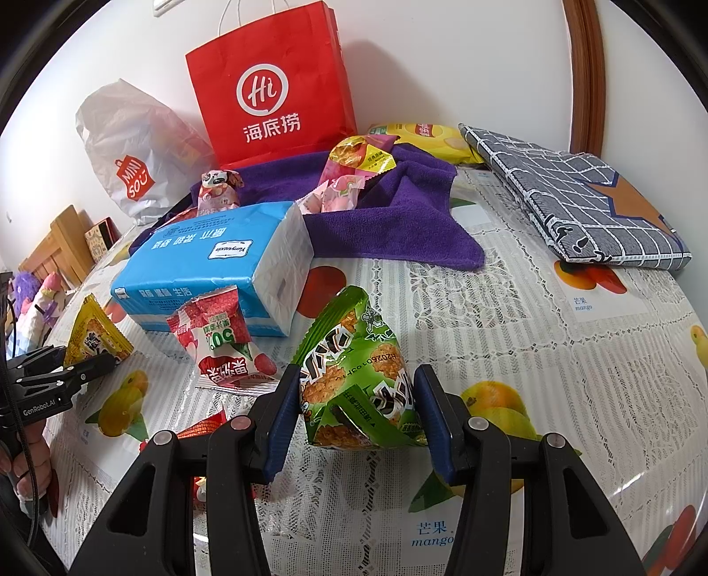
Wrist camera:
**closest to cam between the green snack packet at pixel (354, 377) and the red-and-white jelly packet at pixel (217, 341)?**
the green snack packet

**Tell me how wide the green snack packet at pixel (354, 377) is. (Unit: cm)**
approximately 4.2 cm

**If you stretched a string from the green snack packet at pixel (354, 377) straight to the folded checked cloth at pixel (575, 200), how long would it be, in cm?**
approximately 30.4 cm

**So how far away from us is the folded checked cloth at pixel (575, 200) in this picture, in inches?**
approximately 8.5 in

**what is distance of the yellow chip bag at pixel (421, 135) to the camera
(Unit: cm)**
approximately 34.7 cm

